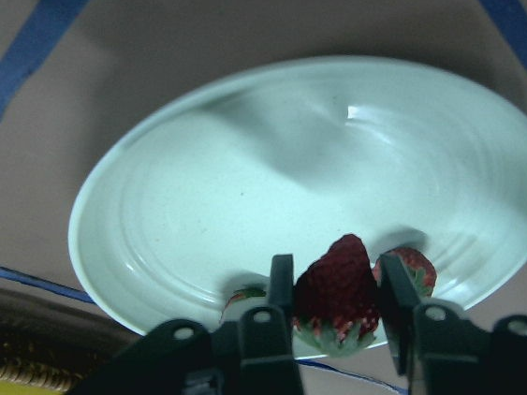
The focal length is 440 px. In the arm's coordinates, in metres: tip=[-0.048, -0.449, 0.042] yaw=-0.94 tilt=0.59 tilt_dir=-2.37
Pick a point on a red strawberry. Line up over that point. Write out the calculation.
Red strawberry: at (335, 313)
Where the gripper would land: (325, 197)
Gap right in the image ≈ -0.005 m (measured parallel to the ground, though from here the point appears right of the landing spot)
Gap up in the image ≈ 0.016 m (measured parallel to the ground, though from here the point appears below the landing spot)
Image right, in the arm's axes = (cos(yaw), sin(yaw)) = (cos(-0.94), sin(-0.94)) = (0.590, -0.808)
Image up, in the arm's axes = (-sin(yaw), cos(yaw)) = (0.808, 0.590)
Move = gap right * image right + gap up * image up = -0.005 * (0.590, -0.808) + 0.016 * (0.808, 0.590) = (0.010, 0.013) m
New position = tip + move = (-0.048, -0.449) + (0.010, 0.013) = (-0.038, -0.436) m
Distance to move = sqrt(0.010^2 + 0.013^2) = 0.016 m
Lined up already (within 0.02 m)? 0.016 < 0.02, so yes
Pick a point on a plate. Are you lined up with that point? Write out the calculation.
Plate: at (285, 156)
Where the gripper would land: (325, 197)
Gap right in the image ≈ -0.016 m
Gap up in the image ≈ 0.026 m
Image right, in the arm's axes = (cos(yaw), sin(yaw)) = (cos(-0.94), sin(-0.94)) = (0.590, -0.808)
Image up, in the arm's axes = (-sin(yaw), cos(yaw)) = (0.808, 0.590)
Move = gap right * image right + gap up * image up = -0.016 * (0.590, -0.808) + 0.026 * (0.808, 0.590) = (0.012, 0.028) m
New position = tip + move = (-0.048, -0.449) + (0.012, 0.028) = (-0.036, -0.421) m
Distance to move = sqrt(0.012^2 + 0.028^2) = 0.030 m
Lined up (within 0.02 m)? 0.030 >= 0.02, so no
